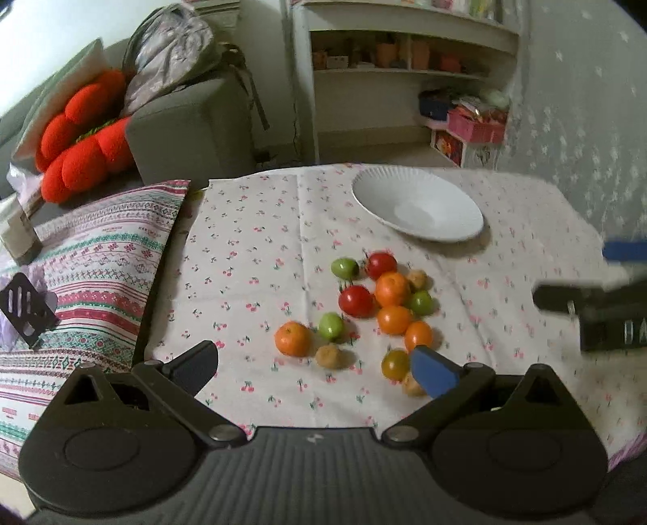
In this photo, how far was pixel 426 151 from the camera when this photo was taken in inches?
54.91

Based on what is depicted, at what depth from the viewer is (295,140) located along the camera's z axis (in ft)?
4.11

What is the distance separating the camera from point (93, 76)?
0.50 meters

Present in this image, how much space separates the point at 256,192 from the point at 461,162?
1.11m

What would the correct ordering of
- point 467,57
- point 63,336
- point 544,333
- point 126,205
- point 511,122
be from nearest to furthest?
1. point 63,336
2. point 544,333
3. point 126,205
4. point 511,122
5. point 467,57

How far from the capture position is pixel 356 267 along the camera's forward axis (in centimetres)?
36.8

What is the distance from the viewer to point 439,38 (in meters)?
1.02

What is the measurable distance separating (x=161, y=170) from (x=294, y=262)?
36.7 cm

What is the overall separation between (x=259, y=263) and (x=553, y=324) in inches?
16.06

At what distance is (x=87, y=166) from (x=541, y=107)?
4.682 feet

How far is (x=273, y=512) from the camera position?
3.8cm

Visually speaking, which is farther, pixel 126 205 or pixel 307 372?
pixel 126 205

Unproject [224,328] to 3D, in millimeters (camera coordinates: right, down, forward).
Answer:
(-106, 61, 340)

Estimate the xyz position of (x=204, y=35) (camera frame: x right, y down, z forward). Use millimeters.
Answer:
(-294, -638, 566)

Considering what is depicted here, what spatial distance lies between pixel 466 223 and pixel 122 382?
1.497ft

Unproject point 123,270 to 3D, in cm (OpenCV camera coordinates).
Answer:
(-25.0, -0.8, 33.7)

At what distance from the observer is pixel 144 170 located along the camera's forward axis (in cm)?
52.2

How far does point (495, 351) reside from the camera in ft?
0.94

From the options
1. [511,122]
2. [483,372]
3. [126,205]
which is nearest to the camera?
[483,372]

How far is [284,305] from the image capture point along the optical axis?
358mm

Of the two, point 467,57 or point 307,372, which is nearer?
point 307,372

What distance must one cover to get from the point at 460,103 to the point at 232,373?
140.3 cm

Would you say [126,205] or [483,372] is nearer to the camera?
[483,372]
